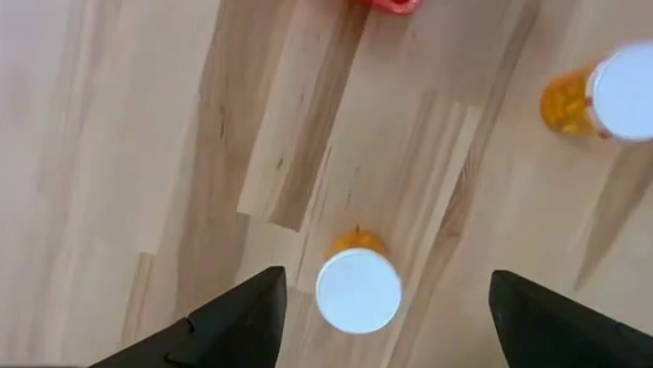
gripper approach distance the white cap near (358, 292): 90 millimeters.
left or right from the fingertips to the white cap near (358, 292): Left.
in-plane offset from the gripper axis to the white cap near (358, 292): Left: 10 millimeters and down: 52 millimeters.
